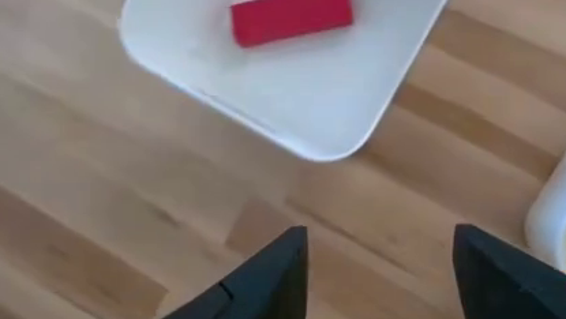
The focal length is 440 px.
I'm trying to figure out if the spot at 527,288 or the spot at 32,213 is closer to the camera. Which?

the spot at 527,288

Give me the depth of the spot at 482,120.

approximately 265 millimetres

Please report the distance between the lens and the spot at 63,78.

approximately 336 millimetres

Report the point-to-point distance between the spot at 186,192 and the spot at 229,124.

approximately 55 millimetres

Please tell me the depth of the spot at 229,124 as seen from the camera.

approximately 304 millimetres

